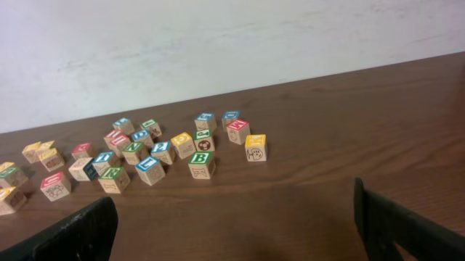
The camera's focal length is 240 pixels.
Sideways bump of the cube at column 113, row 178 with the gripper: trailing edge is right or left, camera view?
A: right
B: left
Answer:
A: right
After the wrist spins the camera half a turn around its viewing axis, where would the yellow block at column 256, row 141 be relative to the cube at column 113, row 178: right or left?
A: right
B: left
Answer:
B: left
